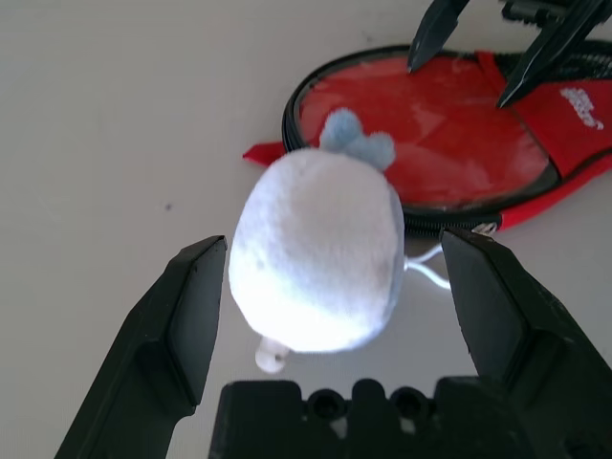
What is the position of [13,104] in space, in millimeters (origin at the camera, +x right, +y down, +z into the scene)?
(-222, -95, 284)

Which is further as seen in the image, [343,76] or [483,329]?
[343,76]

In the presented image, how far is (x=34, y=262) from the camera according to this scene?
0.209 m

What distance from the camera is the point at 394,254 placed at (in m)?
0.126

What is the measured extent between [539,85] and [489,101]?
0.037m

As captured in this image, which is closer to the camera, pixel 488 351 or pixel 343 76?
pixel 488 351

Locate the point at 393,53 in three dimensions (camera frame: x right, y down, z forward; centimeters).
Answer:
(7.1, -14.5, 30.8)

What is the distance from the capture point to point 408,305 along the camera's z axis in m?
0.202

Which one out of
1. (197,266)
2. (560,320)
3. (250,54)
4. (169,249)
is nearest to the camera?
(560,320)

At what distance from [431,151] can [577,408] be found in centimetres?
20.2

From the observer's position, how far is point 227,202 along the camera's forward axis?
0.237 metres

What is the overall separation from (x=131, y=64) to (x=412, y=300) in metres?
0.295

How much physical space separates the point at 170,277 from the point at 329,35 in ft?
1.081

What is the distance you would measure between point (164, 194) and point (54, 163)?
83mm

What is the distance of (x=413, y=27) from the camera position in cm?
36.5

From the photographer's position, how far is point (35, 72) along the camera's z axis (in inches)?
12.10

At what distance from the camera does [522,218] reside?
217mm

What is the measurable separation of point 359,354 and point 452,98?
0.198 metres

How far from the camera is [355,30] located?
36.1 cm

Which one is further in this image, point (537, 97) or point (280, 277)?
point (537, 97)

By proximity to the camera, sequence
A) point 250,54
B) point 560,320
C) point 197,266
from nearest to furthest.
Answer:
point 560,320 < point 197,266 < point 250,54

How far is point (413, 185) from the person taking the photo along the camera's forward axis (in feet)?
0.760

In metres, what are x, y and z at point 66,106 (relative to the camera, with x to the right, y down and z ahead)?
(-0.183, -0.094, 0.285)
